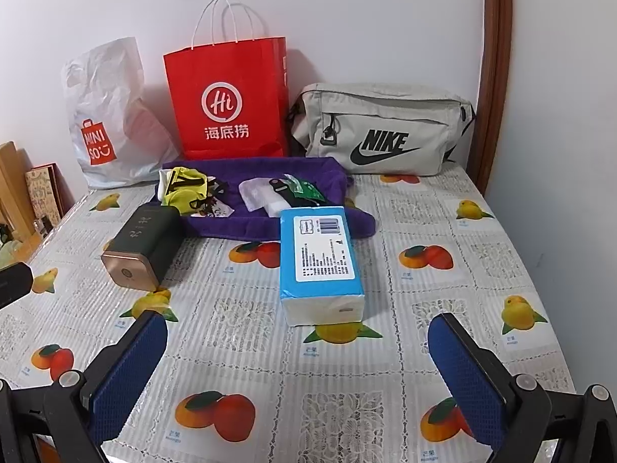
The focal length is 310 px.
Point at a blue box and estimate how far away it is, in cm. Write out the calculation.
Pixel: (321, 285)
Edge pixels: (280, 267), (356, 264)
Size in the image = sqrt((356 - 280)^2 + (267 - 264)^2) = 76 px
Actual size: about 8.6 cm
Distance from the camera = focal length * actual size / size in the image = 310 * 8.6 / 76 = 35.1 cm
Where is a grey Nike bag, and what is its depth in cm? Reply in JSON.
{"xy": [373, 128], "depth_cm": 57.1}
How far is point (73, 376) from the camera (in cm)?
6.2
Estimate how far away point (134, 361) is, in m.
0.081
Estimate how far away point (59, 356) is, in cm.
29.4
